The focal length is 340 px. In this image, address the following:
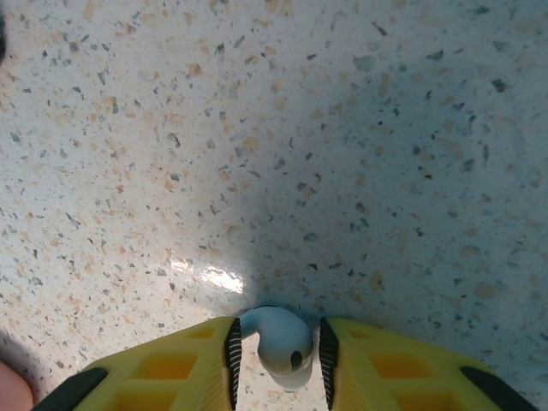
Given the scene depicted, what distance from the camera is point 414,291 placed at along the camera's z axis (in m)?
0.08

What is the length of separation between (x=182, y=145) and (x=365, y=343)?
0.07 meters

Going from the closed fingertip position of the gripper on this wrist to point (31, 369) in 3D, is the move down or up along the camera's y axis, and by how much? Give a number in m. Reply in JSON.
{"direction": "down", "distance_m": 0.034}

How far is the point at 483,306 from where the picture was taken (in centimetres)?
7.8

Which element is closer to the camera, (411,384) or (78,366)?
(411,384)

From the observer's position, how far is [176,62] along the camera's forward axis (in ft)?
0.29

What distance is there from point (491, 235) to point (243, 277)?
63 millimetres

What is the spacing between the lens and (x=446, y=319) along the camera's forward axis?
0.08 meters

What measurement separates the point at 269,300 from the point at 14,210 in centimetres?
10.1

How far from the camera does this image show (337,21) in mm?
74

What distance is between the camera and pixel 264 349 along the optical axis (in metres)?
0.09

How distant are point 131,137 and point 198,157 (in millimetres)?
23

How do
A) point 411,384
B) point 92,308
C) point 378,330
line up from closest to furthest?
1. point 411,384
2. point 378,330
3. point 92,308

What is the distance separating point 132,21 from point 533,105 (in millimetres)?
97

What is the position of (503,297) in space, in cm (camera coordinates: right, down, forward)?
(5.3, 2.0, 7.6)

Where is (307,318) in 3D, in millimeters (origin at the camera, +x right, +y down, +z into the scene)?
(9, 31, 94)

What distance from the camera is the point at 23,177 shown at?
0.12 metres

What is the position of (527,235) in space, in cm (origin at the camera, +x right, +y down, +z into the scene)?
(5.4, 0.6, 7.2)

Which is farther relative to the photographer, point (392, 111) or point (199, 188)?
point (199, 188)

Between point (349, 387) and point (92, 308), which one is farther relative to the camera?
point (92, 308)

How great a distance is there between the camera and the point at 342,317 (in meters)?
0.09

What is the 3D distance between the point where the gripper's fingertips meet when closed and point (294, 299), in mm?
10

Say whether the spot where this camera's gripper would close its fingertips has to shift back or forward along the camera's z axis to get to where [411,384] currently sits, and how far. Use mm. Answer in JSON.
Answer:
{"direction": "back", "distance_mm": 36}

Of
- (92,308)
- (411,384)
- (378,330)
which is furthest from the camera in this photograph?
(92,308)

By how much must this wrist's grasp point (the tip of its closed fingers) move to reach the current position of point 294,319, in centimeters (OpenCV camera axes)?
(0.4, -0.6, -0.6)

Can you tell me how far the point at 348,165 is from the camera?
8.0 cm
